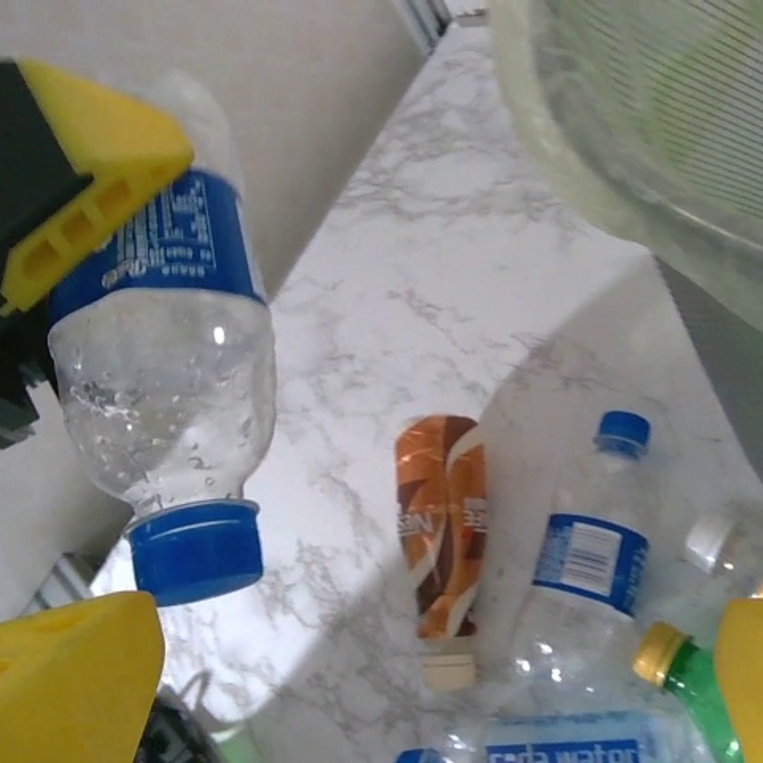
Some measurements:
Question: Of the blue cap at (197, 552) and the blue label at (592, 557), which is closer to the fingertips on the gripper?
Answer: The blue cap

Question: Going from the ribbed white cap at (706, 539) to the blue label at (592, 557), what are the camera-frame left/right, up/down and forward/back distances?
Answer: 5.6 cm left, then 1.1 cm down, then 0.9 cm forward

